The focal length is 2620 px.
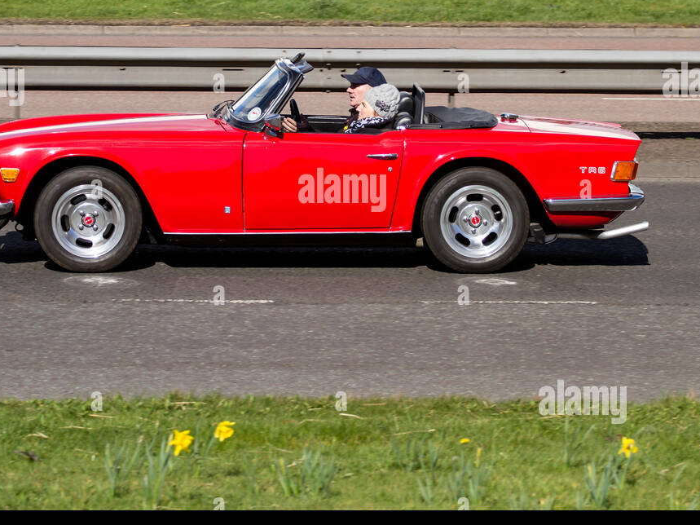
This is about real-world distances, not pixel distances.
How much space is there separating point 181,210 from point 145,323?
6.25 feet

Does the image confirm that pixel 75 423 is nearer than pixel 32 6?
Yes

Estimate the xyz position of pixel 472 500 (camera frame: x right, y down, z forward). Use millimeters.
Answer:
(424, 824, 9107)

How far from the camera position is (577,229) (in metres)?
17.4

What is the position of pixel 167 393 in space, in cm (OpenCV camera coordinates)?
(-84, 61, 1214)

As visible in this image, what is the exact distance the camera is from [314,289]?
16534 mm

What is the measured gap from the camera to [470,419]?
11316 mm

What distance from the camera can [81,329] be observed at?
47.5ft

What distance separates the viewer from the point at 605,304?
627 inches

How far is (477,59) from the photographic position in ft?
85.3

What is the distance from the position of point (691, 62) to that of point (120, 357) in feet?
45.3

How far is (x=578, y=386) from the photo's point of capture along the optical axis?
12.6 m

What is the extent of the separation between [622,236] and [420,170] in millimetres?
2099

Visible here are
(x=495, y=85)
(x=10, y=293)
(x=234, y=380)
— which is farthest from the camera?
(x=495, y=85)

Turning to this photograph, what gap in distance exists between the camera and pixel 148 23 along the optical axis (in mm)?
39166

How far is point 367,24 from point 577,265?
2155 centimetres

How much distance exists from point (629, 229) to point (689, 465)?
7351 millimetres

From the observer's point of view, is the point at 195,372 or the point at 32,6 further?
the point at 32,6

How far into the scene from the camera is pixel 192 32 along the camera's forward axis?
126ft

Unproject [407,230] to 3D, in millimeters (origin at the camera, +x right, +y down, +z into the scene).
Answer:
(375, -208, 16969)

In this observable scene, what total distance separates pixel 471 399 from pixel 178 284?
501cm
